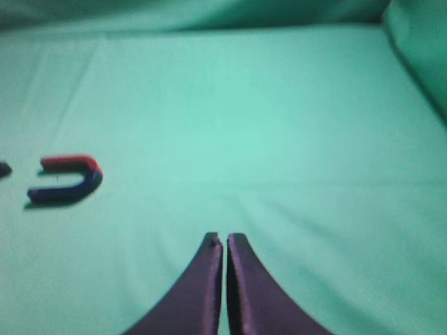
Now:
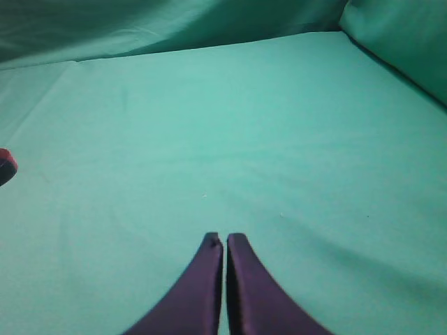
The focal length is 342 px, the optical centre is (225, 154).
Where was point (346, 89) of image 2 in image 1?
[376, 116]
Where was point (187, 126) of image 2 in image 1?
[220, 145]
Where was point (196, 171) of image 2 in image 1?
[228, 203]
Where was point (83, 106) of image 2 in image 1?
[119, 103]
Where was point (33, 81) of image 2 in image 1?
[66, 58]
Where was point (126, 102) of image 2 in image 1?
[161, 103]
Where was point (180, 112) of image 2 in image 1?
[213, 124]
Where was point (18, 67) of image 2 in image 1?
[48, 34]
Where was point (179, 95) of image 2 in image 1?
[212, 100]
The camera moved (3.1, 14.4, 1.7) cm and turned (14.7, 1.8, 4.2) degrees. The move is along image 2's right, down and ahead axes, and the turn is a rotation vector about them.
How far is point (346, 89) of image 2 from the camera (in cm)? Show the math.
Same point in image 1: (376, 116)
Lens distortion: small
Corrected for the turn = (376, 116) rotated by (-14.7, -1.8, -4.2) degrees = (363, 194)
Parallax in y = 194 − 89 = 105 px
Pixels from centre = 194 − 154 = 40 px
Depth = (focal length × move down − pixels from centre × move ahead) ÷ parallax = (342 × 14.4 − 40 × 1.7) ÷ 105 = (4924.8 − 68) ÷ 105 = 4856.8 ÷ 105 = 46.3 cm
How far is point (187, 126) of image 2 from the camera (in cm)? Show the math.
Same point in image 1: (220, 145)
Lens distortion: small
Corrected for the turn = (220, 145) rotated by (-14.7, -1.8, -4.2) degrees = (212, 235)
Parallax in y = 235 − 126 = 109 px
Pixels from centre = 235 − 154 = 81 px
Depth = (focal length × move down − pixels from centre × move ahead) ÷ parallax = (342 × 14.4 − 81 × 1.7) ÷ 109 = (4924.8 − 137.7) ÷ 109 = 4787.1 ÷ 109 = 43.9 cm
